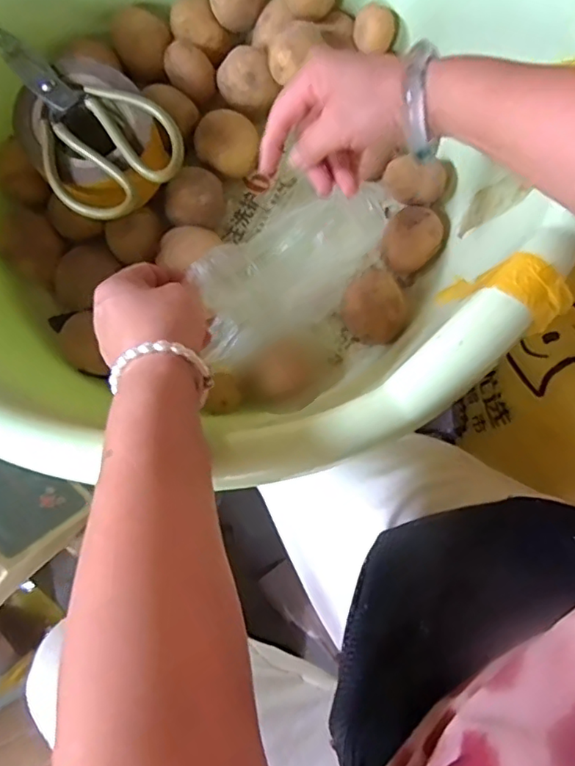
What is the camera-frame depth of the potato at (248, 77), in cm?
55.1
